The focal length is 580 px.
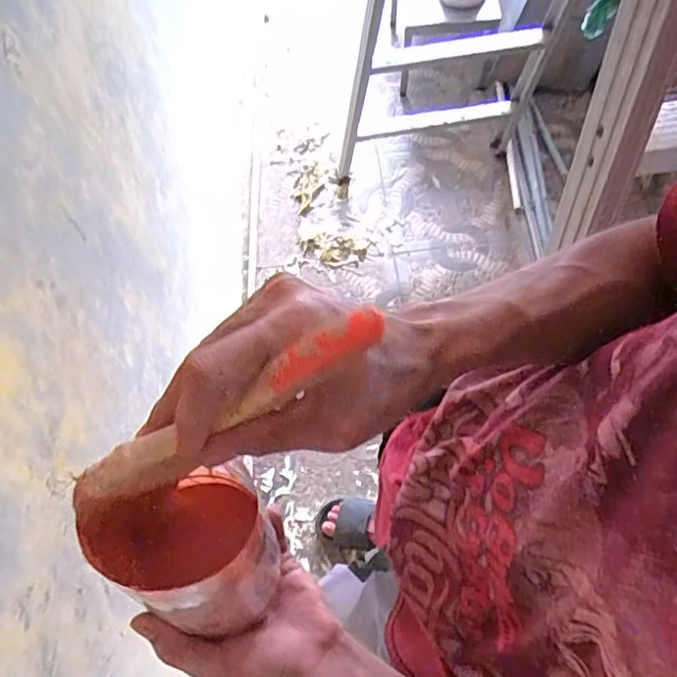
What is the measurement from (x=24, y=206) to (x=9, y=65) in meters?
0.13

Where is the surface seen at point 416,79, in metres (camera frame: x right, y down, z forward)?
(0.265, -0.879, 1.958)

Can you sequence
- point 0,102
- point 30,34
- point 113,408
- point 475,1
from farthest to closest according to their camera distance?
point 475,1, point 113,408, point 30,34, point 0,102

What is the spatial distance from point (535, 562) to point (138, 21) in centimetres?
106.2

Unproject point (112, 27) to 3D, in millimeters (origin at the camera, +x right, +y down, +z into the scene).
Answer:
(-325, -446, 826)

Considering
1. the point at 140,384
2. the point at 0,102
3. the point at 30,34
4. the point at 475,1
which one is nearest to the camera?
the point at 0,102

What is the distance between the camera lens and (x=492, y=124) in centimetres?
173.2

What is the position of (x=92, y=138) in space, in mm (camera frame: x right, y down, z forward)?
(-302, -246, 708)

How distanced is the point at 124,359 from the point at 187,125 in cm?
127.5

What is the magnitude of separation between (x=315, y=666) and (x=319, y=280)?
1.41 meters

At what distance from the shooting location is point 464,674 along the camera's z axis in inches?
14.44

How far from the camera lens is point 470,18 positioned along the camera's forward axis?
1.90 meters

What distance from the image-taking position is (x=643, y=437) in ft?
0.81

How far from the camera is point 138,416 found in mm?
772

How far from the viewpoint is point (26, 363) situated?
1.711ft

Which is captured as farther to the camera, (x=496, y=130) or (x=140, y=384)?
(x=496, y=130)

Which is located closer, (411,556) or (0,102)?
(411,556)

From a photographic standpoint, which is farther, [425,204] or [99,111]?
[425,204]

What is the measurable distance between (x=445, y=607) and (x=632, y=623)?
176 mm

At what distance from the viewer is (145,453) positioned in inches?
9.94

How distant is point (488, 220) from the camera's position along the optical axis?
1.73m

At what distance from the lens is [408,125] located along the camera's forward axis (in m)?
1.74

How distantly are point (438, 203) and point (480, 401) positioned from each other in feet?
4.71
